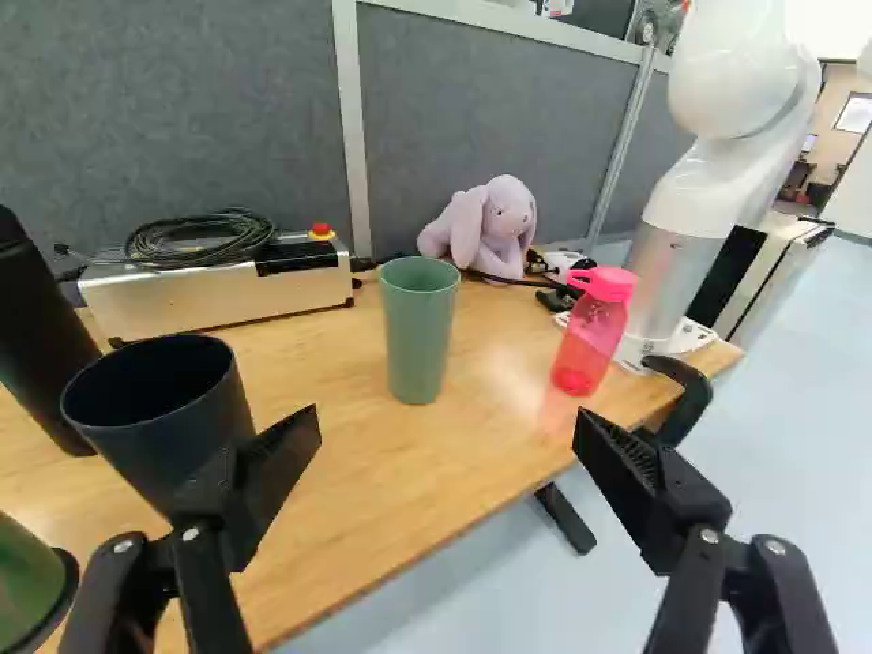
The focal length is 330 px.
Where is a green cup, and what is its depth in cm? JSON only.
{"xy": [410, 375], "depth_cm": 37.9}
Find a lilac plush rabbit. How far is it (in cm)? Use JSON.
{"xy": [485, 225], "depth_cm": 64.3}
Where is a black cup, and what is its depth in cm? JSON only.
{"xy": [183, 436], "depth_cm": 18.1}
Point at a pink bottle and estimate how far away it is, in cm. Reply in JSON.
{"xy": [597, 319], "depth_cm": 38.8}
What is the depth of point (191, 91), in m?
0.482
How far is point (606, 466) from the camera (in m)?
0.150
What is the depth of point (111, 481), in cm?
29.8
